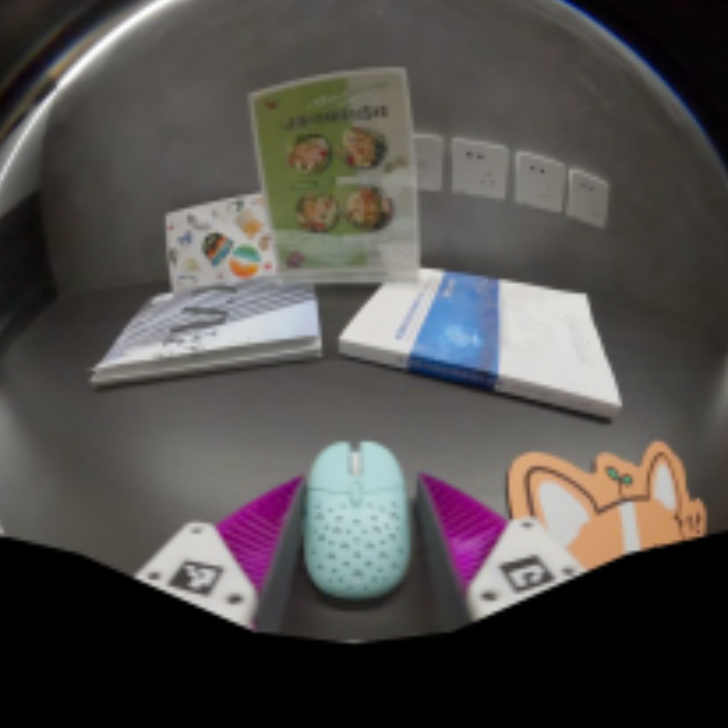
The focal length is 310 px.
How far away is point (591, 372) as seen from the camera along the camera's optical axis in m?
0.258

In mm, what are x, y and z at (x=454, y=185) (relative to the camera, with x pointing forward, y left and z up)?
(396, -138, 268)

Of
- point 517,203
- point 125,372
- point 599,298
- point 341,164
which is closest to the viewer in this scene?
point 125,372

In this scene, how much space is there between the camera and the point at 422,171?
0.389 metres

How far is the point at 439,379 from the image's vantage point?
289mm

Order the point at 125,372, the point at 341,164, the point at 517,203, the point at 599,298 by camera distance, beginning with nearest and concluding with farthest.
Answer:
the point at 125,372
the point at 341,164
the point at 517,203
the point at 599,298

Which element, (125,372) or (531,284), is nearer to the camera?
(125,372)

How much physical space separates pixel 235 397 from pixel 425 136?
432 mm

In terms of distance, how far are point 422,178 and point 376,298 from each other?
210 mm

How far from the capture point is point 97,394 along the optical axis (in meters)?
0.266

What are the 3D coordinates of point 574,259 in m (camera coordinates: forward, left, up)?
(0.423, -0.370, 0.181)

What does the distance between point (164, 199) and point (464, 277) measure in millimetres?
566

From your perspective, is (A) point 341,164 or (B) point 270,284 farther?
(B) point 270,284

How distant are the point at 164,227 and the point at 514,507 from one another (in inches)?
27.11

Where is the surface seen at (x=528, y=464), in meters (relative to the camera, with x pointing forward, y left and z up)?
(0.204, -0.126, -0.077)

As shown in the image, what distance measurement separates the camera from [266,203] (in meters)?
0.377

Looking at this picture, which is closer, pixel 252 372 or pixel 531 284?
pixel 252 372

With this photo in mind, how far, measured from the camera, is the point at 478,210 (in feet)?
1.356

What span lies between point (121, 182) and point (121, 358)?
455mm

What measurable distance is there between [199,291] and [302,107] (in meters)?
0.326

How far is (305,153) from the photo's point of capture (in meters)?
0.331

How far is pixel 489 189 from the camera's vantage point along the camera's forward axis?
1.275 feet

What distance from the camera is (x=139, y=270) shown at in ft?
1.751
